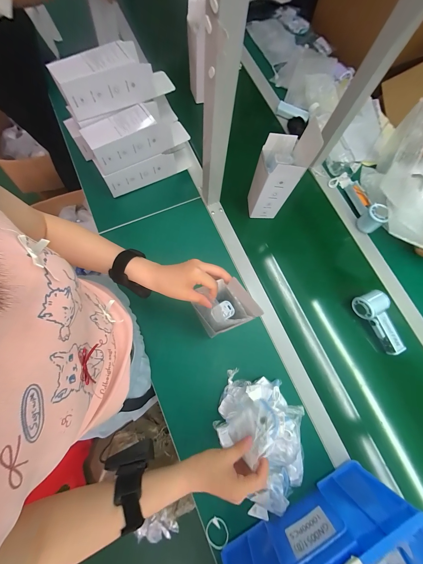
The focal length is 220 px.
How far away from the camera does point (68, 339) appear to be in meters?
0.201

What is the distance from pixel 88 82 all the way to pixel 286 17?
905mm

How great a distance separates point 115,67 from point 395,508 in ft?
3.085

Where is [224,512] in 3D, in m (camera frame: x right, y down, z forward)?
(0.026, 0.471, 0.441)

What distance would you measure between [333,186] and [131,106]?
58.2 centimetres

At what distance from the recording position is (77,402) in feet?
0.656

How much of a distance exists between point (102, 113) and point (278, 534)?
926 millimetres

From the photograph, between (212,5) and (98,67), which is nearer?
(212,5)

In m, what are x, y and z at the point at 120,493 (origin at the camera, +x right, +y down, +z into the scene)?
(-0.122, 0.282, 0.288)

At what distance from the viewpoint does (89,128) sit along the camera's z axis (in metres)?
0.475

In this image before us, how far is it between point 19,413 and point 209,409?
40.4 centimetres

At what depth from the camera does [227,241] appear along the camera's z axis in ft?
2.018

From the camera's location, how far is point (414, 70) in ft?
2.313

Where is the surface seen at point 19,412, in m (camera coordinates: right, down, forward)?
(-0.136, 0.093, 0.153)

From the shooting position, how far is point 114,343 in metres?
0.322

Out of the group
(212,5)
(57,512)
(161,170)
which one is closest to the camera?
(212,5)

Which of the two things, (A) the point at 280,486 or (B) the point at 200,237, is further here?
(B) the point at 200,237

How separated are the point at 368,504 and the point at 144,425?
83.7cm

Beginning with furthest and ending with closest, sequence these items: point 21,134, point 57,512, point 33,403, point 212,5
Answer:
point 21,134, point 57,512, point 212,5, point 33,403

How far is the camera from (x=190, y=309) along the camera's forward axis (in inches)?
20.36

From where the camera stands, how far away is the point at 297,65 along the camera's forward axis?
702 mm

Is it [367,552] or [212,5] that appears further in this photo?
[367,552]

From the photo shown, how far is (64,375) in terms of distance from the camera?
7.53 inches
